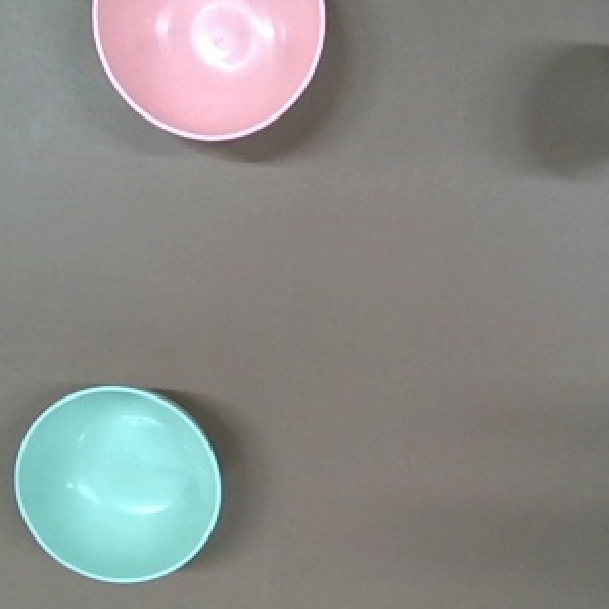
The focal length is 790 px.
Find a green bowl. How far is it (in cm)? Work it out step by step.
Position in the image: (117, 473)
Edges: (15, 484), (219, 484)
Size in the image = 219 - 15 = 204 px
Physical size ≈ 13.3 cm
Depth = focal length · physical size / size in the image = 790 · 13.3 / 204 = 51.5 cm
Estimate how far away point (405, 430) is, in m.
0.555
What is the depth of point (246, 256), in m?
0.535
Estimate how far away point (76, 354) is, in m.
0.552
